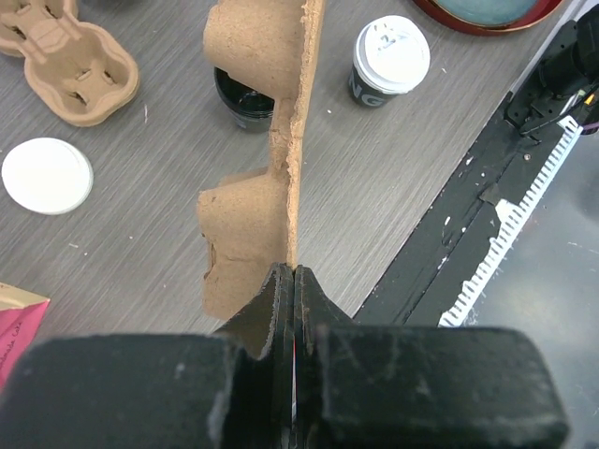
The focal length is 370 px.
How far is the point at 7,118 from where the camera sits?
0.45 metres

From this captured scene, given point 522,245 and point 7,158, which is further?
point 522,245

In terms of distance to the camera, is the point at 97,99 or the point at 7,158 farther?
the point at 97,99

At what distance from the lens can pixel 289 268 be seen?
0.14m

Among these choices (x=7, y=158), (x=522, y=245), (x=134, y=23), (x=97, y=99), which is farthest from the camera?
(x=522, y=245)

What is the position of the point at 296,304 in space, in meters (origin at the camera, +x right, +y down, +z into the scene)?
(-0.001, 0.021, 0.101)

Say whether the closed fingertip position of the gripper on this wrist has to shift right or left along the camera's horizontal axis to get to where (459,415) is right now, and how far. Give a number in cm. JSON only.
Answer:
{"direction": "right", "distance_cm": 1.6}

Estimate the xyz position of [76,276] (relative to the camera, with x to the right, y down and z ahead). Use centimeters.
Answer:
(-27.1, 6.0, 44.0)

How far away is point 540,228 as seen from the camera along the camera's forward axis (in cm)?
52.8

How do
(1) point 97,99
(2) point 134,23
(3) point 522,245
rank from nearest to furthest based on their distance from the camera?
(1) point 97,99, (2) point 134,23, (3) point 522,245

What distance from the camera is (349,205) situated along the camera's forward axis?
1.622ft

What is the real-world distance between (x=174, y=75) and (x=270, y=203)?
1.341 ft

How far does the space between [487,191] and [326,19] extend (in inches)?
13.14

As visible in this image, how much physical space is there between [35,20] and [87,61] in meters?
0.09

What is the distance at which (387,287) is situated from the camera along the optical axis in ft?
1.61

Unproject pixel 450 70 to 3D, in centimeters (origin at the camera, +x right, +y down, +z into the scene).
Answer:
(22.0, -22.8, 53.4)

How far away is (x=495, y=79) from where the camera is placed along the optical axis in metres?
0.54

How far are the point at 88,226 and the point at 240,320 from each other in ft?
1.43

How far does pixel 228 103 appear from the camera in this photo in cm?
38.5

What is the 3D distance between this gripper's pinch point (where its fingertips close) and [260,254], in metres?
0.02

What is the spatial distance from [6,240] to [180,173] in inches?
8.57

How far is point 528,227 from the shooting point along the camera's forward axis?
526 mm

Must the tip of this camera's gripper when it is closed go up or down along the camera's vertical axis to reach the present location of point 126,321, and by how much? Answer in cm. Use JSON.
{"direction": "down", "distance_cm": 9.7}

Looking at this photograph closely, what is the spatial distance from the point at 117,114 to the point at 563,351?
2.253 ft

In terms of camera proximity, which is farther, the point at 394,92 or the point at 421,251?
the point at 421,251

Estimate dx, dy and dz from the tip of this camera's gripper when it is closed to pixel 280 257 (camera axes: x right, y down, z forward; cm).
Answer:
(-0.5, -0.5, 0.9)

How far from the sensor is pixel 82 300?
0.44 metres
